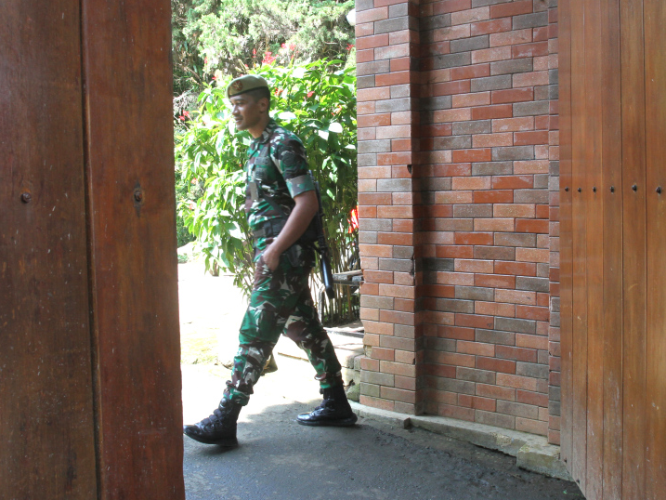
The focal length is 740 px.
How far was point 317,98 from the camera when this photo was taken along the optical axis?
6013mm

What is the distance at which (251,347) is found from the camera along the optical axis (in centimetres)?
414

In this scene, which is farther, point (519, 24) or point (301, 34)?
point (301, 34)

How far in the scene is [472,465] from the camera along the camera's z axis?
12.7 ft

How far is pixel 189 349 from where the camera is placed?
6510 millimetres

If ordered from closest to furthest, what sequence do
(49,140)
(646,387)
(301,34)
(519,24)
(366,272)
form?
(49,140) → (646,387) → (519,24) → (366,272) → (301,34)

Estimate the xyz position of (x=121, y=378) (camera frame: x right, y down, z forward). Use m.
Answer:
(-0.33, 0.20, 1.16)

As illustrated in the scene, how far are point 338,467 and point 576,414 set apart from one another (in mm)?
1305

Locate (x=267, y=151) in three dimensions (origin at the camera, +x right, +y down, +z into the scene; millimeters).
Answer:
(-372, -561, 4254)

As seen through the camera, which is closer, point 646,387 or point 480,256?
point 646,387

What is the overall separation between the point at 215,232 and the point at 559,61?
10.0 ft

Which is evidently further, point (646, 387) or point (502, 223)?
point (502, 223)

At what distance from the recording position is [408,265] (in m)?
4.32

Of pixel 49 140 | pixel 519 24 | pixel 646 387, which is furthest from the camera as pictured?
pixel 519 24

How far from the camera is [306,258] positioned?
14.1ft

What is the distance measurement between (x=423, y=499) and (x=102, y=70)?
2.85 meters

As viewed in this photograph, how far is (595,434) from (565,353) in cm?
59

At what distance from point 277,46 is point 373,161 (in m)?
11.0

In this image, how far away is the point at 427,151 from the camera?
14.0ft

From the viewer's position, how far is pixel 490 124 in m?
4.01

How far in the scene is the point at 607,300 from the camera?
2.57 meters

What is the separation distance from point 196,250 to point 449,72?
2.78 m

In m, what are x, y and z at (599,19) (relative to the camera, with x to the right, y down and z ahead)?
(0.93, -0.81, 2.60)
